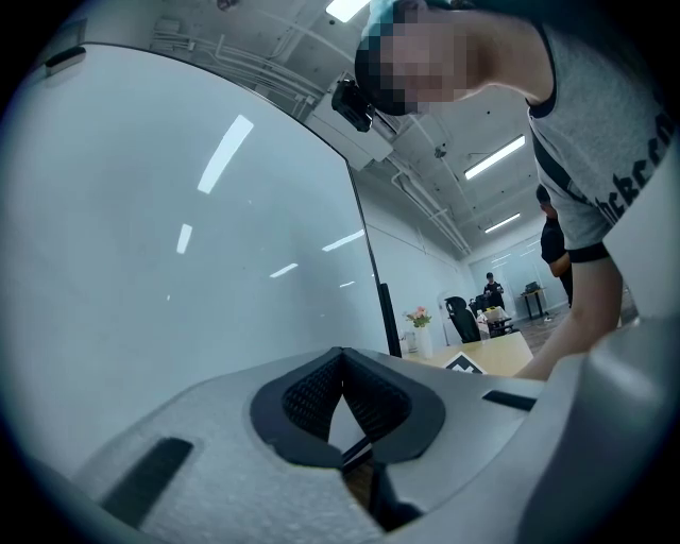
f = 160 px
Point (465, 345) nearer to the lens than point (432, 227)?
yes

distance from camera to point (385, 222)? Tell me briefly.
From the lens, point (385, 222) is about 2.105 metres away.

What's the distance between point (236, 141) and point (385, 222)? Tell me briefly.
As the crow flies, point (236, 141) to point (385, 222) is 2.091 metres.

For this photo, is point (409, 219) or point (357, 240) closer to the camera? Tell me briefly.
Looking at point (409, 219) and point (357, 240), the camera sits closer to point (357, 240).

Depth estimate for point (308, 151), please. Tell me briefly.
Point (308, 151) lies at roughly 0.419 metres from the camera.

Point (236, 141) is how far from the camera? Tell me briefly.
Seen from the camera, point (236, 141) lies at a depth of 0.236 metres.

